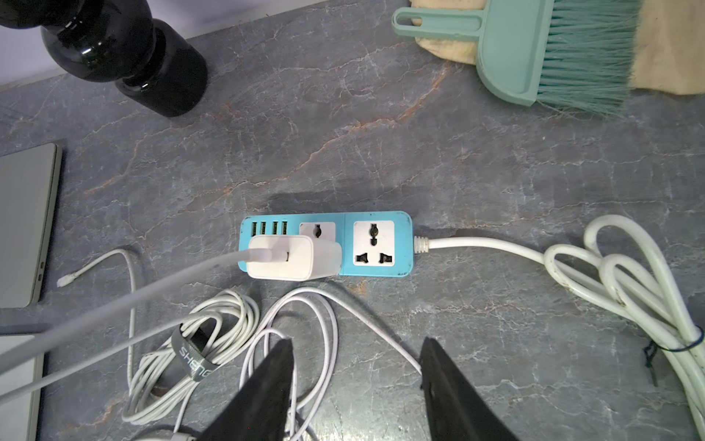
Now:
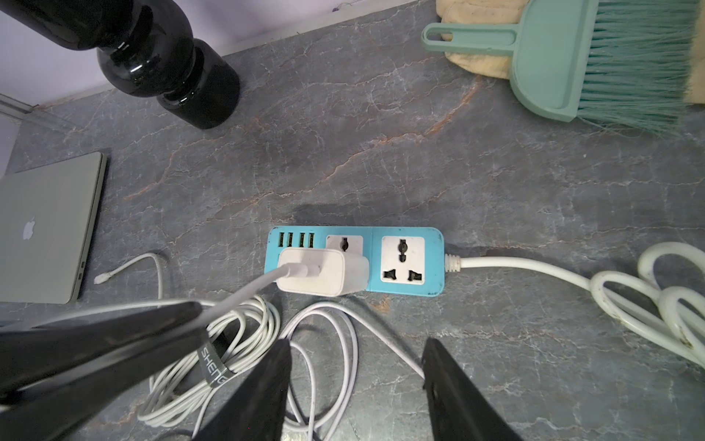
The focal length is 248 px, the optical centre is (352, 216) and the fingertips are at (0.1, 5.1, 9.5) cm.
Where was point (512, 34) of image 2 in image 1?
[477, 20]
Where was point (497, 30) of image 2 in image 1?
[464, 15]
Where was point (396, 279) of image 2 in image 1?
[367, 262]
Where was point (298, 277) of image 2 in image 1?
[264, 262]
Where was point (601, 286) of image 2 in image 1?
[553, 259]
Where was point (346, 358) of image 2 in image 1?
[326, 341]
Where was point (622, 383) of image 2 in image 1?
[574, 343]
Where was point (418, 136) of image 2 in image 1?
[390, 121]
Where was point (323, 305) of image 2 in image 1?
[302, 290]
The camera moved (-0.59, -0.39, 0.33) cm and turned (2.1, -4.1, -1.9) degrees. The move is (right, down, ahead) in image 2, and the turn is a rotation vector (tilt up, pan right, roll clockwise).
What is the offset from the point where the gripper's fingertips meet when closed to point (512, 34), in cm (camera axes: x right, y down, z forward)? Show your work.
Same point in image 1: (477, 20)
Lens distortion: small
Without the rotation = (477, 20) rotated by (-2.1, 4.1, 1.9) degrees = (503, 31)
Disparity in x = 503 - 512 = -9 px, too small to triangulate
Estimated depth ≈ 21.1 cm
Right of the camera ≈ 13.7 cm
Down from the camera ≈ -14.5 cm
Offset = (right, down, depth) - fingertips = (13.7, -14.5, 21.1) - (0.1, 5.1, 9.5) = (13.6, -19.6, 11.6) cm
If I closed now, would that point be between the fingertips? no
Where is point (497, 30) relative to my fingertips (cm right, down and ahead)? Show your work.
Same point in image 1: (464, 15)
Lens distortion: small
Without the rotation = (464, 15) rotated by (-2.1, 4.1, 1.9) degrees = (489, 27)
Disparity in x = 489 - 497 = -8 px, too small to triangulate
Estimated depth ≈ 21.3 cm
Right of the camera ≈ 12.6 cm
Down from the camera ≈ -15.0 cm
Offset = (right, down, depth) - fingertips = (12.6, -15.0, 21.3) - (0.1, 5.1, 9.5) = (12.5, -20.1, 11.8) cm
If I closed now, would that point be between the fingertips? no
